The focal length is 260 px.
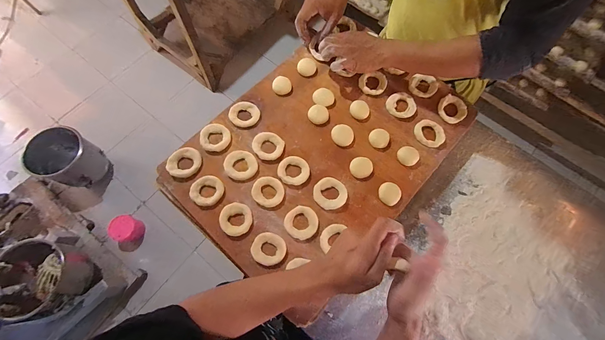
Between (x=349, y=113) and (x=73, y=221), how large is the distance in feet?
5.387

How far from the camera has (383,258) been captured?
1.142ft

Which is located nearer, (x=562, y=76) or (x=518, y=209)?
(x=518, y=209)

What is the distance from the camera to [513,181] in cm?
61.4

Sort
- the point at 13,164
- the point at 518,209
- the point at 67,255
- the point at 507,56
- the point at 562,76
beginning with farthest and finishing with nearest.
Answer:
the point at 13,164, the point at 562,76, the point at 67,255, the point at 518,209, the point at 507,56

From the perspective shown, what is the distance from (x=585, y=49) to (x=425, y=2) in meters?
1.151

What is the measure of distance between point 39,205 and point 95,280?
1.992 ft

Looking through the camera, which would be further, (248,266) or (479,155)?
(479,155)

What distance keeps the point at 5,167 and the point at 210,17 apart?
1522 mm

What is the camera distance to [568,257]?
57.2 centimetres

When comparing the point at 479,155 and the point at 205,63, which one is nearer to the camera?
the point at 479,155

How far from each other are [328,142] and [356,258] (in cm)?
28.5

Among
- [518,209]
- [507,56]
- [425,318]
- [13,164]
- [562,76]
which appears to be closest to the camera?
[507,56]

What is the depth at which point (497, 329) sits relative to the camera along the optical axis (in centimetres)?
51.3

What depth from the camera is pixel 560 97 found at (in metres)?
1.359

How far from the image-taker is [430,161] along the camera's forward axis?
1.869 ft

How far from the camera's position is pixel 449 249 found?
0.563 metres

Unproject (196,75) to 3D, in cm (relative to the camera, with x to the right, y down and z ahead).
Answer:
(-70.5, -62.5, 175.2)

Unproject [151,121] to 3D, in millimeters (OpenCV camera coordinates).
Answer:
(-953, -306, 1670)

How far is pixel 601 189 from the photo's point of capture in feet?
5.195

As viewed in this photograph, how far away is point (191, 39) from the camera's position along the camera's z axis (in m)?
1.361

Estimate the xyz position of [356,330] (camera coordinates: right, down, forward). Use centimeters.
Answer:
(10.4, 31.0, 51.0)

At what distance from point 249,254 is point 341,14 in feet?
1.862
